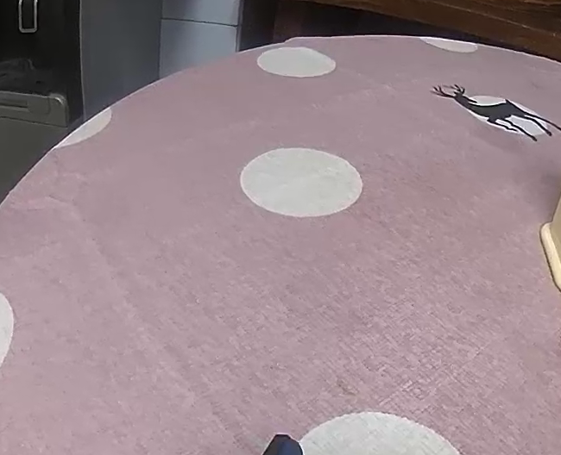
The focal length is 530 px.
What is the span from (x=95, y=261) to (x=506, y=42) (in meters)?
0.689

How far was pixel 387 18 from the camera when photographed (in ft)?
2.659

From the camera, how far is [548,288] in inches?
9.08

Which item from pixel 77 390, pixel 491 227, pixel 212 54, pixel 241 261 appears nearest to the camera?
pixel 77 390

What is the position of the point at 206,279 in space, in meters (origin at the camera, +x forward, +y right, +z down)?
(0.233, -0.033, 0.022)

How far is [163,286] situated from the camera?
230 millimetres

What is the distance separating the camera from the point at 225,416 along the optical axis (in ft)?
0.581

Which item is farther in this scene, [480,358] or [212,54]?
[212,54]

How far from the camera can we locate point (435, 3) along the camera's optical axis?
72.2cm

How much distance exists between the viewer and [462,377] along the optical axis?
189 millimetres

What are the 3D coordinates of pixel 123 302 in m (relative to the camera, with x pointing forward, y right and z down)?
(0.221, -0.069, 0.030)

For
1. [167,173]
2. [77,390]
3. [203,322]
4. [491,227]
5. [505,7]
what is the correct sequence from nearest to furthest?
[77,390], [203,322], [491,227], [167,173], [505,7]

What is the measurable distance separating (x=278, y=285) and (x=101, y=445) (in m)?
0.102

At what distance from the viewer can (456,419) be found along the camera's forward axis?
174 millimetres

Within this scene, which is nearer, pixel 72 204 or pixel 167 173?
pixel 72 204

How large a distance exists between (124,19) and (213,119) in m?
0.622

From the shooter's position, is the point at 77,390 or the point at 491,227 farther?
the point at 491,227

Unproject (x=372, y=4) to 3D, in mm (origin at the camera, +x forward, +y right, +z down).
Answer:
(760, 120, -346)

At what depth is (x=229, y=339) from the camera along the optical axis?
20.6 cm

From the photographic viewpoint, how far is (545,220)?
27.8 centimetres

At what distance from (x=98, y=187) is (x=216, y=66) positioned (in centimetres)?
19.2

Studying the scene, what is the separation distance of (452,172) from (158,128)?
0.638ft

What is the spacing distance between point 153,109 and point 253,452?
27.4 cm
